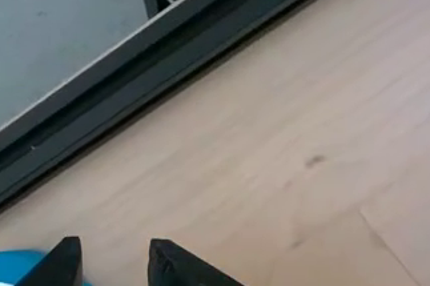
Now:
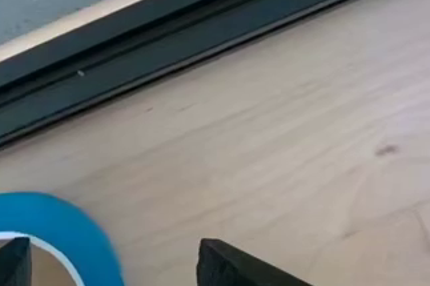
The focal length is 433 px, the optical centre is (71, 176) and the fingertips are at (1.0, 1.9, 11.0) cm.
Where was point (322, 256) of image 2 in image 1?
[277, 266]
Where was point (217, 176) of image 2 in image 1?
[168, 210]
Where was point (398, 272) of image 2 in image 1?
[355, 271]
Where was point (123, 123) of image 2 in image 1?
[85, 179]
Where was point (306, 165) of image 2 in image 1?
[244, 187]
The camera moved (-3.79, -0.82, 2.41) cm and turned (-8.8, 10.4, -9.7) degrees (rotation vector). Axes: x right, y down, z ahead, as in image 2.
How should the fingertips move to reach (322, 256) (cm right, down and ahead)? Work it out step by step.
Match in image 1: (277, 266)
Lens distortion: small
Corrected for the turn = (277, 266) rotated by (8.8, -10.4, 9.7) degrees = (173, 219)
Disparity in x = 173 - 322 = -149 px
Pixels from centre = 173 - 71 = 102 px
Depth = (focal length × move right - pixels from centre × move ahead) / disparity = (433 × (-3.79) - 102 × 2.41) / (-149) = (-1641.07 - 245.82) / (-149) = -1886.89 / (-149) = 12.7 cm
Right of the camera = (x - centre x) × depth / focal length = (322 - 71) × 12.7 / 433 = 7.4 cm
Down from the camera = (y - centre y) × depth / focal length = (256 - 176) × 12.7 / 433 = 2.3 cm
From the fingertips = (right, down, depth) - fingertips = (7.4, 2.3, 12.7) - (1.0, 1.9, 11.0) = (6.4, 0.4, 1.7) cm
Would closing now pinch that exact spot? no
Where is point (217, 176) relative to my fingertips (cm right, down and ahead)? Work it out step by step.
Match in image 1: (168, 210)
Lens distortion: small
Corrected for the turn = (168, 210) rotated by (8.8, -10.4, 9.7) degrees = (87, 152)
Disparity in x = 87 - 217 = -130 px
Pixels from centre = 87 - 71 = 16 px
Depth = (focal length × move right - pixels from centre × move ahead) / disparity = (433 × (-3.79) - 16 × 2.41) / (-130) = (-1641.07 - 38.56) / (-130) = -1679.63 / (-130) = 12.9 cm
Right of the camera = (x - centre x) × depth / focal length = (217 - 71) × 12.9 / 433 = 4.3 cm
Down from the camera = (y - centre y) × depth / focal length = (176 - 176) × 12.9 / 433 = 0.0 cm
From the fingertips = (right, down, depth) - fingertips = (4.3, 0.0, 12.9) - (1.0, 1.9, 11.0) = (3.3, -1.9, 1.9) cm
Would closing now pinch that exact spot? no
